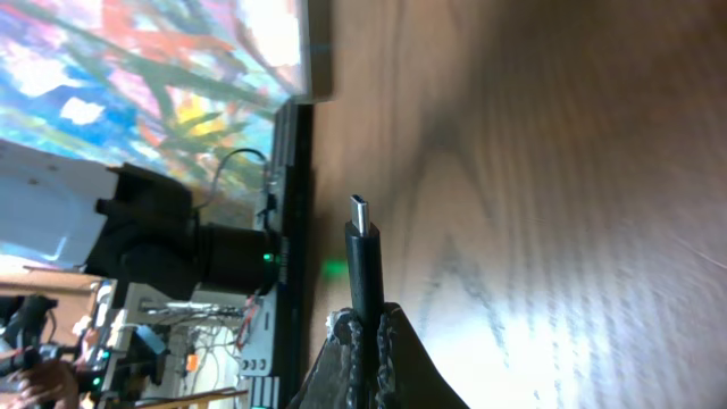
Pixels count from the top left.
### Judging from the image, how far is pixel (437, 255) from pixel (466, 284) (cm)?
2.8 centimetres

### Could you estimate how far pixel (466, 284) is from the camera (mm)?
201 millimetres

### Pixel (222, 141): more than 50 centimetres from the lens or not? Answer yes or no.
Yes

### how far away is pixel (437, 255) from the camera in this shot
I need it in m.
0.222 metres

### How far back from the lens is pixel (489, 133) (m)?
0.212 metres

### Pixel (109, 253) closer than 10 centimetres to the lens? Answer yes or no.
No

